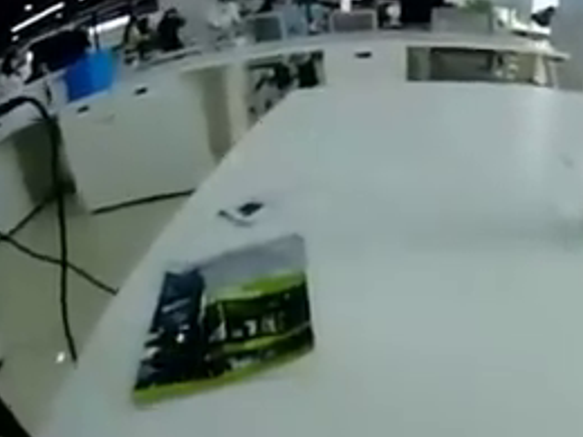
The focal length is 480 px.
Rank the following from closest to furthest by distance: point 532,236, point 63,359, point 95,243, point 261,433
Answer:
point 261,433
point 532,236
point 63,359
point 95,243

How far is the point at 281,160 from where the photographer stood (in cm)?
60.9

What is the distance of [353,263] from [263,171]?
0.26m

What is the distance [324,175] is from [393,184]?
8.5 centimetres

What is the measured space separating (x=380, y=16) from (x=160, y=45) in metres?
2.49

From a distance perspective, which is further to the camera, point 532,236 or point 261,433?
point 532,236

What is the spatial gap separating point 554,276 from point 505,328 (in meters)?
0.08

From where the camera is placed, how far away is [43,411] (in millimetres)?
1427

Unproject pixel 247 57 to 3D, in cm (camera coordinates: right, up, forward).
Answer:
(-29.0, 93.0, 260.3)

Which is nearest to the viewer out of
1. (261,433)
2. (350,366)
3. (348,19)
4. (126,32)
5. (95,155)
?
(261,433)

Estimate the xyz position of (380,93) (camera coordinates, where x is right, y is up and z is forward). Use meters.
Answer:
(0.164, 0.266, 0.956)

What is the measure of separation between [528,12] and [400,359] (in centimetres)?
560.5

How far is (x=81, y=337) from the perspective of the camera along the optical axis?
5.780 ft

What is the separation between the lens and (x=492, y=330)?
0.849 ft

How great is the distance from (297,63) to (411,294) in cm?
405.6

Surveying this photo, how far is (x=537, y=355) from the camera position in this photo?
23.3 cm

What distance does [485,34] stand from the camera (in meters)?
2.76

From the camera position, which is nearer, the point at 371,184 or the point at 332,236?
the point at 332,236

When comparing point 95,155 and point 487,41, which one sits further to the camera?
point 95,155

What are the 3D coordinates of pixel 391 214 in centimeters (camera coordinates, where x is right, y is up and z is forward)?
(8.8, 0.5, 42.0)

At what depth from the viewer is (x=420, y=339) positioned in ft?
0.86

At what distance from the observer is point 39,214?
3443 mm

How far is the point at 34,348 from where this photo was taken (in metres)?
1.78
